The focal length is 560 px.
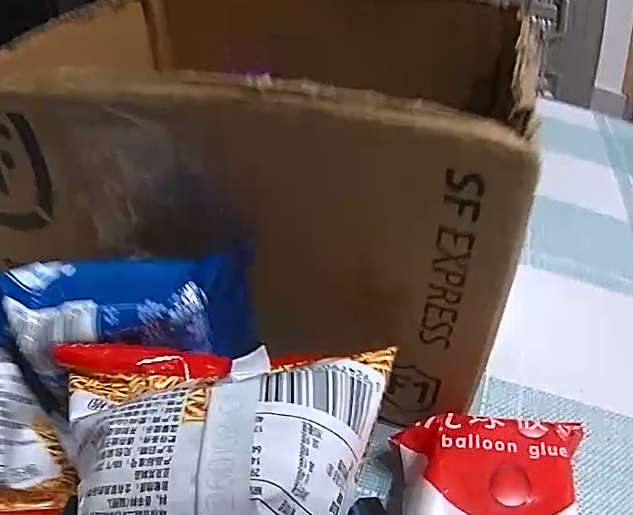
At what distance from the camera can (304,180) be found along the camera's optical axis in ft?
0.475

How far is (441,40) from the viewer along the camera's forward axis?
26.7 cm

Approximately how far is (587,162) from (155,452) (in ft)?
1.267

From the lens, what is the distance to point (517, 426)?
0.158m

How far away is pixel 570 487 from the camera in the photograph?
0.468 ft

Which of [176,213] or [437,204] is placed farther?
[176,213]

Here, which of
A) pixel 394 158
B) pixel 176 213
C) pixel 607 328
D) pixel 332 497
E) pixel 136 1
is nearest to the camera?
pixel 332 497

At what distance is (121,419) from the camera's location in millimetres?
109

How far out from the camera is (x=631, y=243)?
0.299m

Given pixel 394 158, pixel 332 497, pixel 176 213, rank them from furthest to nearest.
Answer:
pixel 176 213
pixel 394 158
pixel 332 497

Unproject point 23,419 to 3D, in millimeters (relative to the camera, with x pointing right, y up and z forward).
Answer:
(-86, -46, 143)

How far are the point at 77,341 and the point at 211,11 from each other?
235 mm

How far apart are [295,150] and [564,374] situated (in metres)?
0.149

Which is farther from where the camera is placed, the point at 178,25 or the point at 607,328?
the point at 178,25

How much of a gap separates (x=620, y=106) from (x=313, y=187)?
2.419 m

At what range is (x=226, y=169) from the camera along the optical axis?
0.498 feet

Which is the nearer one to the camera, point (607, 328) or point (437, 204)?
point (437, 204)

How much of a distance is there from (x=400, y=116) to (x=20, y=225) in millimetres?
160

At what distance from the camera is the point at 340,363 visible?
12.2 centimetres

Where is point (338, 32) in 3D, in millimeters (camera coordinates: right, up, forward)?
(16, 122, 286)

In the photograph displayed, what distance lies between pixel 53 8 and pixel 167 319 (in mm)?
2269

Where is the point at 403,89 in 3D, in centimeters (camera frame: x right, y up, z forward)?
(4.8, 9.1, 29.1)

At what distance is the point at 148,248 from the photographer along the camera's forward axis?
18.4 centimetres
